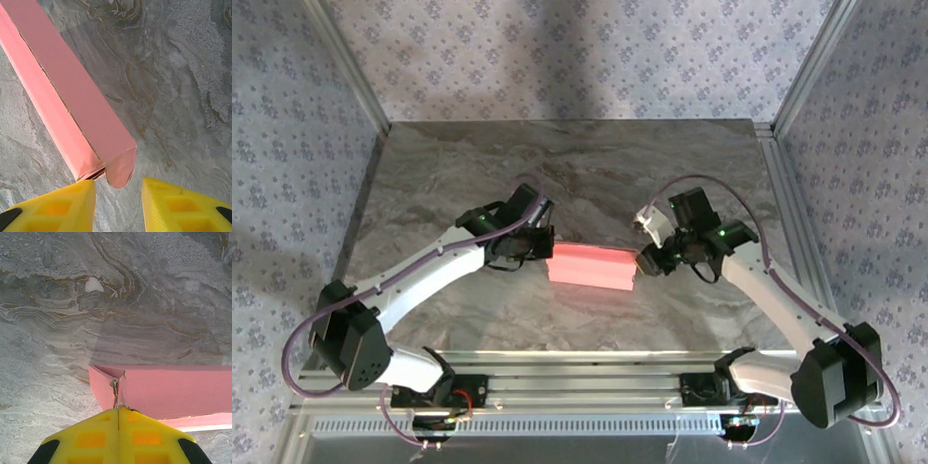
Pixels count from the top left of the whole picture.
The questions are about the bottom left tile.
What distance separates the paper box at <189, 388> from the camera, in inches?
About 4.4 in.

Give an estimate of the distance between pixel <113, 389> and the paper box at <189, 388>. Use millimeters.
About 45 mm.

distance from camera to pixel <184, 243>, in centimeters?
About 25.1 cm.

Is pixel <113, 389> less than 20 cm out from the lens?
Yes.

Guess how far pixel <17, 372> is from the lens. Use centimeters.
About 20.4 cm.

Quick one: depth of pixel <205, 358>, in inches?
About 10.4 in.

